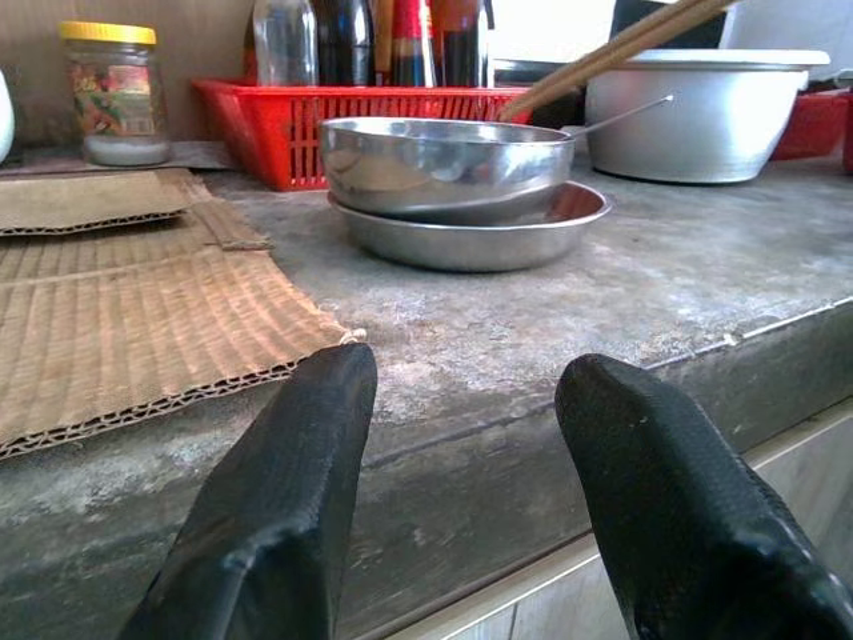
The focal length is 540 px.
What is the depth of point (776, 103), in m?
0.505
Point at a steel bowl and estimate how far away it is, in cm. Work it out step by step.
Position in the image: (537, 239)
Edge pixels: (351, 235), (590, 223)
Span in the image = sqrt((590 - 351)^2 + (235 - 223)^2) = 239 px
Real span: about 12.9 cm
Distance from the camera = focal length * real span / span in the image = 540 * 12.9 / 239 = 29.1 cm
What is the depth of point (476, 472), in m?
0.174
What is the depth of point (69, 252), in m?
0.276
